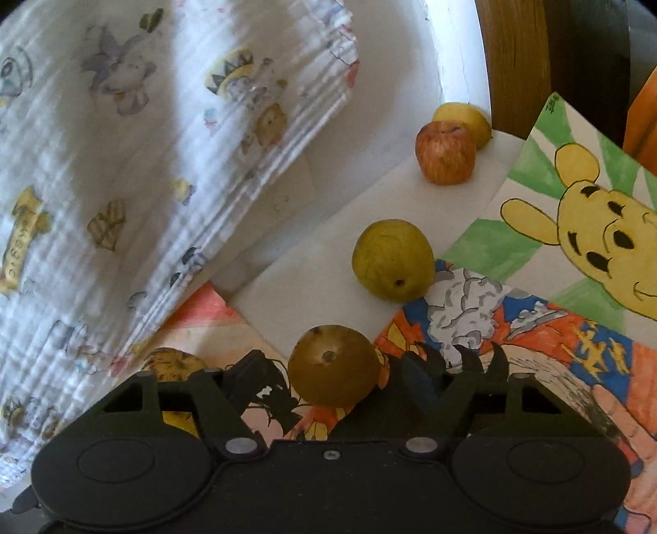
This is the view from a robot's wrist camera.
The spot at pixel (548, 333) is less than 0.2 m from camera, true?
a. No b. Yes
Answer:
b
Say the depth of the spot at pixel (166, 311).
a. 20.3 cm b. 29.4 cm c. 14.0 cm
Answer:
a
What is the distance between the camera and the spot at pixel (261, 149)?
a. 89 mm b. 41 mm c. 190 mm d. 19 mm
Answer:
c
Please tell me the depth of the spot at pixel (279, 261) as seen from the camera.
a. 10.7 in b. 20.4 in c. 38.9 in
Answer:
a
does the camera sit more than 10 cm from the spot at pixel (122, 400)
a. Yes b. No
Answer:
b
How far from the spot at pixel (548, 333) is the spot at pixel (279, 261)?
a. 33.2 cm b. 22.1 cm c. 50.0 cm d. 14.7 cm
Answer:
b
